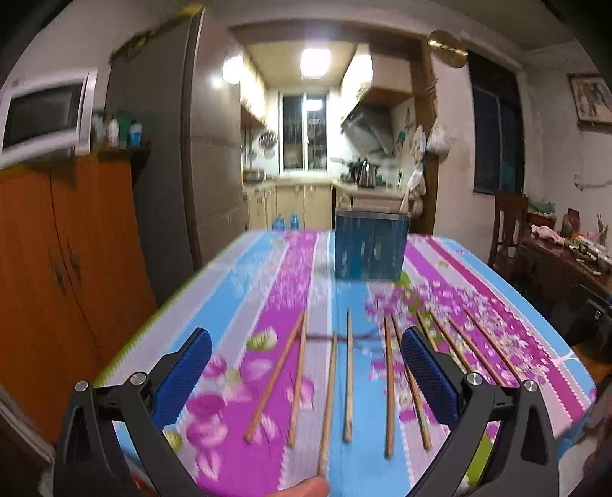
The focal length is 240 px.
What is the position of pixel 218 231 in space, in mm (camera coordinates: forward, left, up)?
(1070, 416, 140)

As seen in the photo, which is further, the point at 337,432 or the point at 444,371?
the point at 337,432

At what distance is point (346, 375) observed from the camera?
0.258 m

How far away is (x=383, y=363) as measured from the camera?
274 millimetres

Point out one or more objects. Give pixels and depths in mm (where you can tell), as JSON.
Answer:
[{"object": "blue perforated utensil holder", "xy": [370, 247], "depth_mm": 450}, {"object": "orange cabinet", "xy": [57, 268]}, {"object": "fridge", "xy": [172, 153], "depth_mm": 773}, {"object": "table", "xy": [268, 275], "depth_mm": 514}]

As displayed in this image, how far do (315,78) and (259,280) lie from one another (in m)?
3.369

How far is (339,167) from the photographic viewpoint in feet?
11.305

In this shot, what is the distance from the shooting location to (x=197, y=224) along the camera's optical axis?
0.889 metres

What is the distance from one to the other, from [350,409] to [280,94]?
3.990 m

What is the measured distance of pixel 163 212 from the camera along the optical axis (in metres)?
0.862

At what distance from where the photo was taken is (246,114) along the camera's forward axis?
224.7cm

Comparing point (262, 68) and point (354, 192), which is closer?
point (354, 192)

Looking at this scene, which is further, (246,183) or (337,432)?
(246,183)

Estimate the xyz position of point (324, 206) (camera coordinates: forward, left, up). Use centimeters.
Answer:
(319.5, -26.8, 74.3)

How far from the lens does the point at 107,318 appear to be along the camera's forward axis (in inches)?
24.05

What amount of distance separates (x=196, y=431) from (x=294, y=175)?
359.6 cm

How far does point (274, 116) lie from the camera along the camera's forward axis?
10.340 ft

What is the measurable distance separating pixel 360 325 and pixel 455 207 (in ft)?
5.255
